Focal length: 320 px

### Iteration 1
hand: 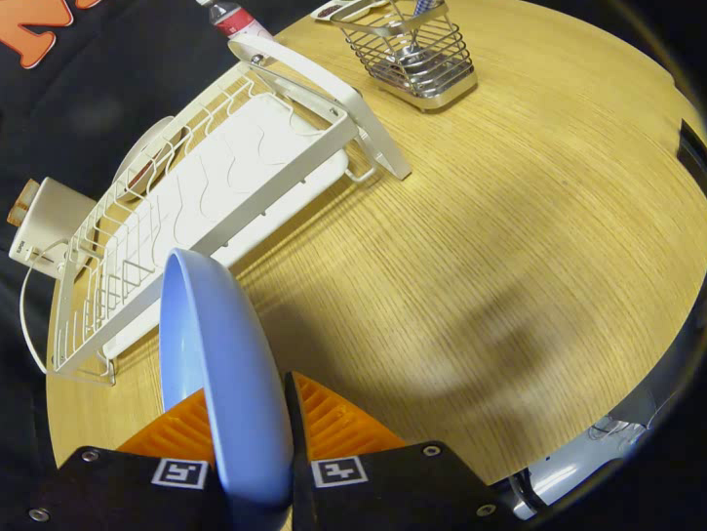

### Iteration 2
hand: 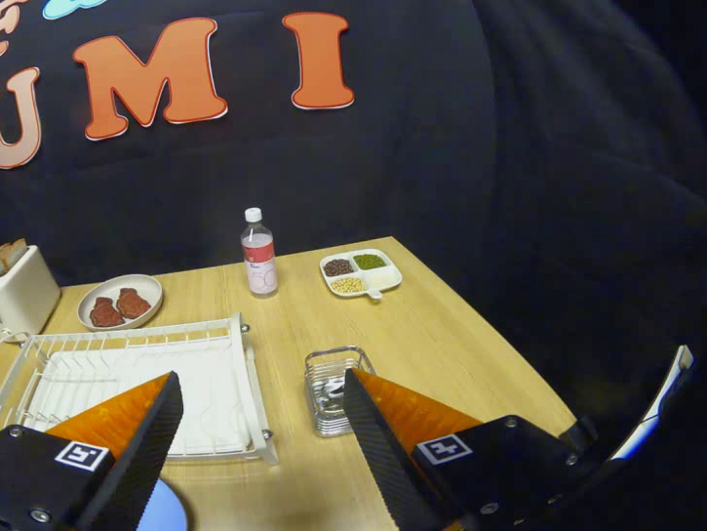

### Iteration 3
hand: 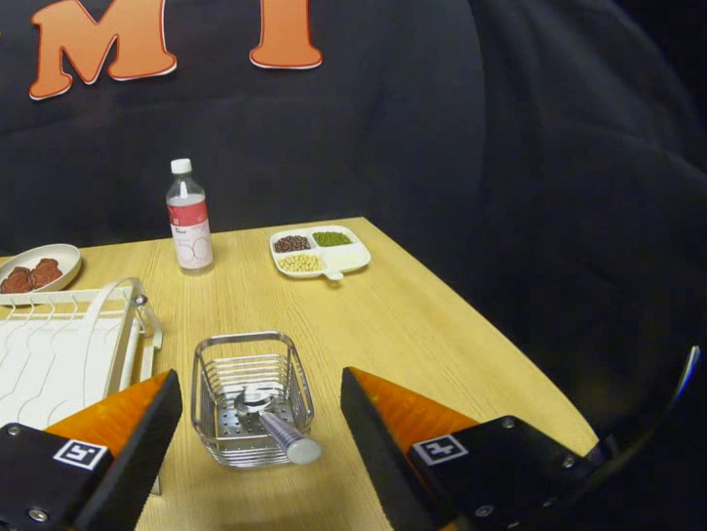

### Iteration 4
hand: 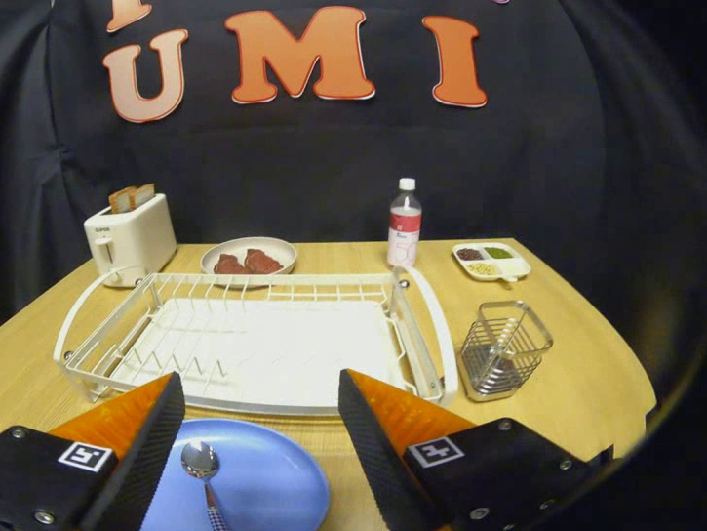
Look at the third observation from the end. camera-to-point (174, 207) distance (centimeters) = 65.9
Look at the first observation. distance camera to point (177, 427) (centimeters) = 8.5
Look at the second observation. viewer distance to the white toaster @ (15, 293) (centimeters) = 33.5
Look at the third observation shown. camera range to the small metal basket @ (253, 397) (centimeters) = 24.0
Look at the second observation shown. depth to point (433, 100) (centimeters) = 70.9
